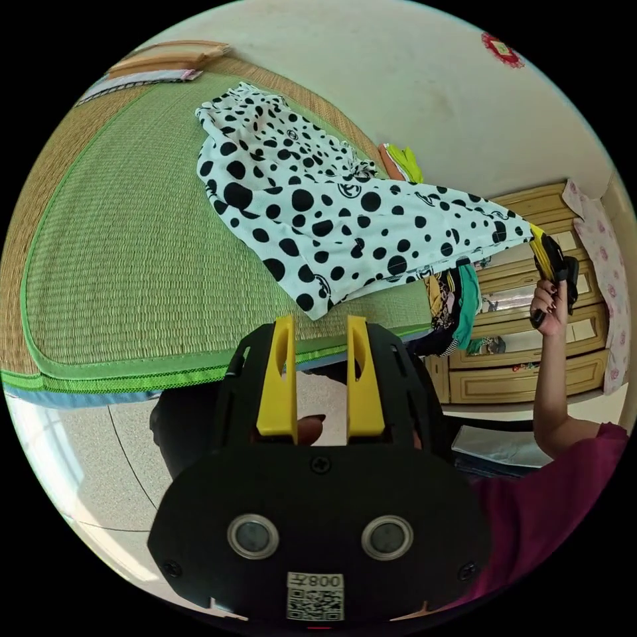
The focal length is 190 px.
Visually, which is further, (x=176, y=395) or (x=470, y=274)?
(x=470, y=274)

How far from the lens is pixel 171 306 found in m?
0.119

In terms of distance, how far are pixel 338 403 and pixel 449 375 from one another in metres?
1.087

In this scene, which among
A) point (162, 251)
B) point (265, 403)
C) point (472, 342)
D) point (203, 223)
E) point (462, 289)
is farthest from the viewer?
point (472, 342)

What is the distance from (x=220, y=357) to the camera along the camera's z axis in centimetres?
14.0

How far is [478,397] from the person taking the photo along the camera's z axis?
3.809 feet

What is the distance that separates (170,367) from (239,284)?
0.096 meters

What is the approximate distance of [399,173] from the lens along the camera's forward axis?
57.6 cm

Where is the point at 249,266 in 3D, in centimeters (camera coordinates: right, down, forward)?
(-7.2, -6.0, 17.6)

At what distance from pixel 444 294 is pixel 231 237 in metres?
0.708

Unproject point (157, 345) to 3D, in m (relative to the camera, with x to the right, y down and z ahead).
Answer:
(-0.123, 0.015, 0.107)

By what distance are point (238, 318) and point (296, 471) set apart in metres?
0.140

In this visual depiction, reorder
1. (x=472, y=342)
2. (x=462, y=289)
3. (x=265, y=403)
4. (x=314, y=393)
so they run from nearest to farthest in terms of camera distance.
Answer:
1. (x=265, y=403)
2. (x=462, y=289)
3. (x=314, y=393)
4. (x=472, y=342)

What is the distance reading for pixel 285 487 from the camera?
0.041 metres

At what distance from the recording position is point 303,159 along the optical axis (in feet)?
0.797

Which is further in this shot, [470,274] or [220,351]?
[470,274]

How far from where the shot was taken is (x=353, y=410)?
6.8 centimetres

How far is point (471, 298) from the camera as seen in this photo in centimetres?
58.0

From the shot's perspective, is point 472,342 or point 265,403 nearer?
point 265,403

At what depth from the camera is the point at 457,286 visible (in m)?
0.580

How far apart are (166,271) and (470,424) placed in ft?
3.830

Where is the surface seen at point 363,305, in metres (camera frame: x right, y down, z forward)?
(0.073, -0.035, 0.313)

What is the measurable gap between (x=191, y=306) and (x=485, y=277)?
65.98 inches
